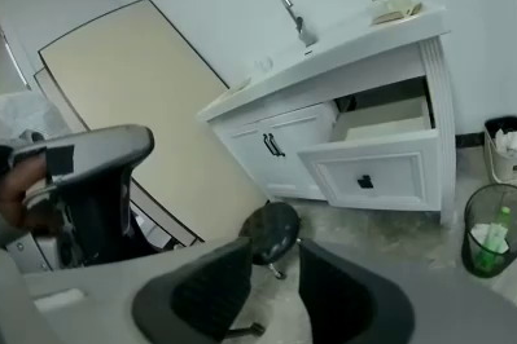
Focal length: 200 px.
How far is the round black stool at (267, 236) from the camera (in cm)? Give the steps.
Real size ~ 31.9 cm
Edges: (257, 264), (282, 201)
Size in pixels = sqrt((282 - 257)**2 + (264 - 201)**2) = 68 px
Depth = focal length * real size / size in pixels = 200 * 31.9 / 68 = 93.8 cm
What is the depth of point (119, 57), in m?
0.995
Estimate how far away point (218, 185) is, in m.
1.183
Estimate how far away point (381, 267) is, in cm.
7.1
